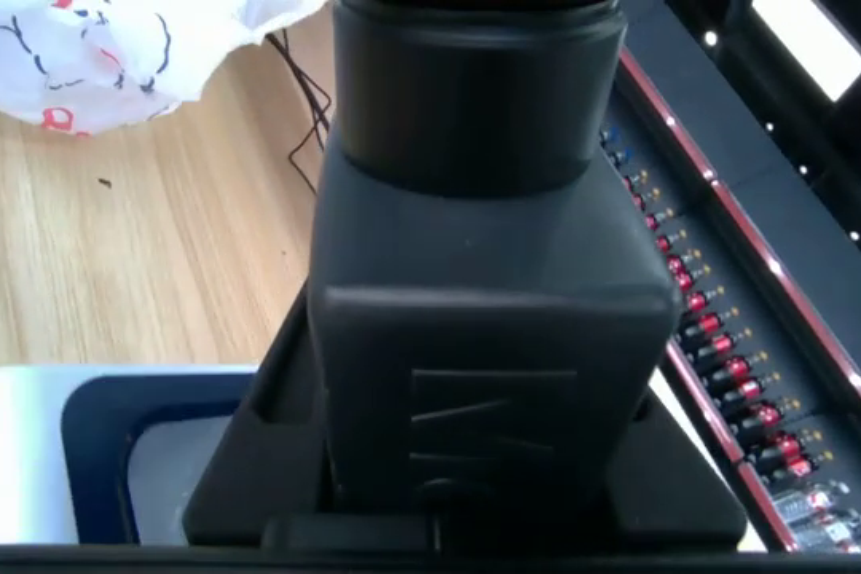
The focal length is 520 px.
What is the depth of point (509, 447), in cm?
6.3
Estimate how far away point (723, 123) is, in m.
1.710
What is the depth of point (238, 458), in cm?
7.2
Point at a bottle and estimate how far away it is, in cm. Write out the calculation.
Position in the image: (801, 503)
Opposite edges: (778, 512), (845, 486)
Size in pixels = sqrt((845 - 778)**2 + (512 - 486)**2) = 72 px
Real size ~ 18.5 cm
Depth = focal length * real size / size in pixels = 520 * 18.5 / 72 = 133.6 cm
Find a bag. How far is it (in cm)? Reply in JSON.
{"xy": [85, 64], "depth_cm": 18.6}
